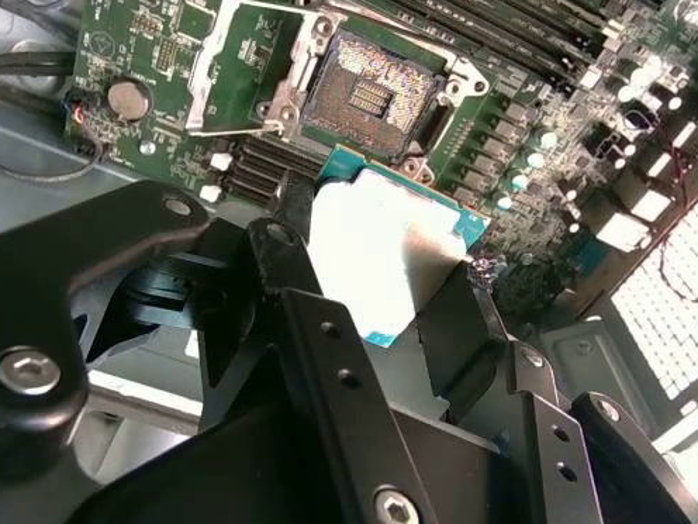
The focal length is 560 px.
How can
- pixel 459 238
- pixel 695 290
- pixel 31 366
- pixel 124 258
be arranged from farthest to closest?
pixel 695 290 → pixel 459 238 → pixel 124 258 → pixel 31 366

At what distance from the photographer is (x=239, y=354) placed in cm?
10.1

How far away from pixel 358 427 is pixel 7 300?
4.7cm

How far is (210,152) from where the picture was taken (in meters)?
0.302

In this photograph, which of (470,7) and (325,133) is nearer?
(470,7)

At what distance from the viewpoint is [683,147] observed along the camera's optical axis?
28.3cm

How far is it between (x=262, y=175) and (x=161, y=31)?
8.6 centimetres

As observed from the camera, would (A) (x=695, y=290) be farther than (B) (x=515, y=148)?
No

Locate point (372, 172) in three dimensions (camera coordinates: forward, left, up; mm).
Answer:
(133, -5, 21)

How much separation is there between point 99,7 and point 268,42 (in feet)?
0.266

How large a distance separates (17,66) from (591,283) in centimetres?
33.6

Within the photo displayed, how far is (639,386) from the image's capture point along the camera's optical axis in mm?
267

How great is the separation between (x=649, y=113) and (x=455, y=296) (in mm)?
206

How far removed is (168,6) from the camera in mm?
262

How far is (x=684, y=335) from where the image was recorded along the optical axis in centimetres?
25.5

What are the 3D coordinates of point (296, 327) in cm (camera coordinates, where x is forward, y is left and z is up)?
(8.5, 0.8, -1.0)

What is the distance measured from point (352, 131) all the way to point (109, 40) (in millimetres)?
128

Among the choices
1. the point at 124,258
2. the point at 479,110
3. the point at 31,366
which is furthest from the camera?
the point at 479,110

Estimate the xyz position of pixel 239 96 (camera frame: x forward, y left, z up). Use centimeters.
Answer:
(28.6, 5.6, 8.5)

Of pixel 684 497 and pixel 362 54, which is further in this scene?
pixel 362 54

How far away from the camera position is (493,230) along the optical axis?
32.9 cm

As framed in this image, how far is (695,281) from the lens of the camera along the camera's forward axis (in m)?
0.260

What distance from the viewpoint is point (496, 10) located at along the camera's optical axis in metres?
0.260
